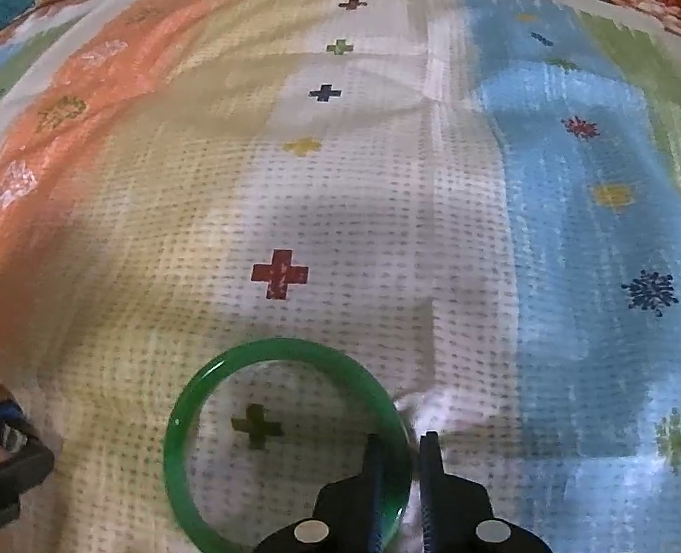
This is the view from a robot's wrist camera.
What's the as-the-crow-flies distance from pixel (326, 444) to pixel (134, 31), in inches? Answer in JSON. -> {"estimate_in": 14.0}
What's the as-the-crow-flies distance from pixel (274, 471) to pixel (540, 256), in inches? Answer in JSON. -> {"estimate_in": 4.8}
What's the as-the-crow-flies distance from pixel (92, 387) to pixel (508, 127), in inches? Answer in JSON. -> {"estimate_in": 8.5}
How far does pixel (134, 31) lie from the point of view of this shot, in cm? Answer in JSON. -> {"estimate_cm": 29.2}
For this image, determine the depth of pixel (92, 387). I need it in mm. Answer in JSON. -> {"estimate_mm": 131}
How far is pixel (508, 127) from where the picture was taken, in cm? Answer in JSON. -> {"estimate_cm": 19.9}
